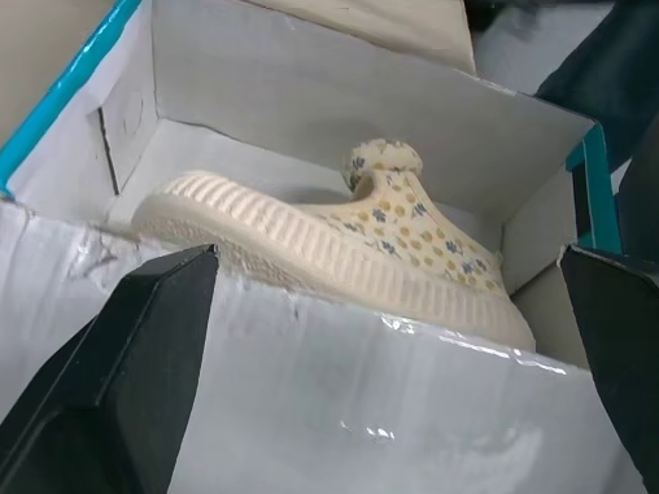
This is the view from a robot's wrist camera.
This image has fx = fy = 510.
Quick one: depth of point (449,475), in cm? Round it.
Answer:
15
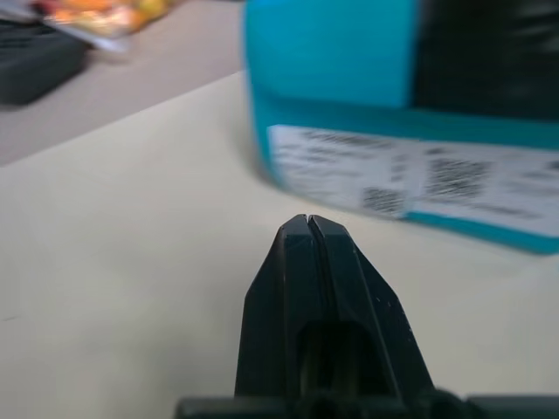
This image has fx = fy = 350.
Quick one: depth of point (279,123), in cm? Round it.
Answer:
13
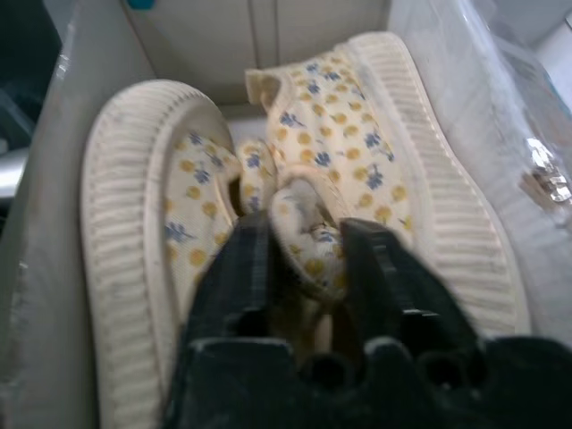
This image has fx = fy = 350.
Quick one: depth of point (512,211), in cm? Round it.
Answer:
9
